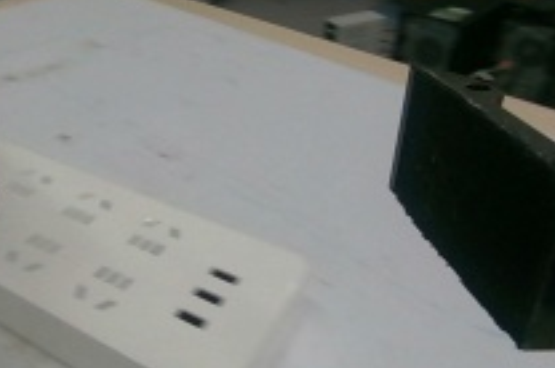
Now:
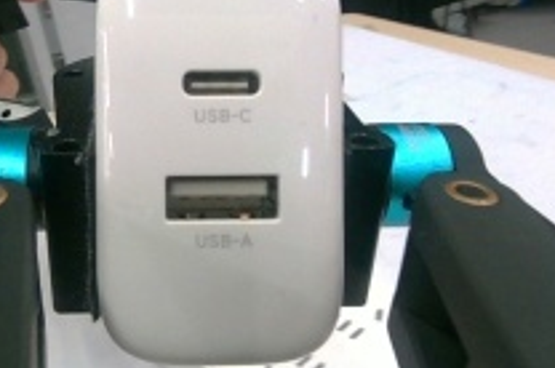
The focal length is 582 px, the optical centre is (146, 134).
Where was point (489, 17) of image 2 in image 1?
out of view
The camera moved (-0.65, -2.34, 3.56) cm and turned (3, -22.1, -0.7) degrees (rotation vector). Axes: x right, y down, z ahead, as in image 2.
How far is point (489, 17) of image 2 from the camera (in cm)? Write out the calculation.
In image 1: out of view, so can't triangulate
Depth by eye ≈ 243.9 cm
